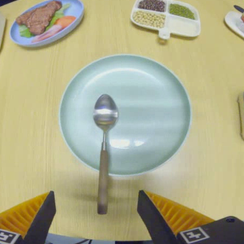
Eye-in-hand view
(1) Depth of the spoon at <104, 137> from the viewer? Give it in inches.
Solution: About 10.0 inches.
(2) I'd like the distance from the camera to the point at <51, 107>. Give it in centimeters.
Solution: Approximately 28.3 centimeters.
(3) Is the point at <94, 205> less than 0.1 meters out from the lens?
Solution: Nope.
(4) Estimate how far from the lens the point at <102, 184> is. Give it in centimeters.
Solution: I'd say 20.7 centimeters.
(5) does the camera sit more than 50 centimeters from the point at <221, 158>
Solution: Nope.
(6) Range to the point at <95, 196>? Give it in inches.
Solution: I'd estimate 9.6 inches.
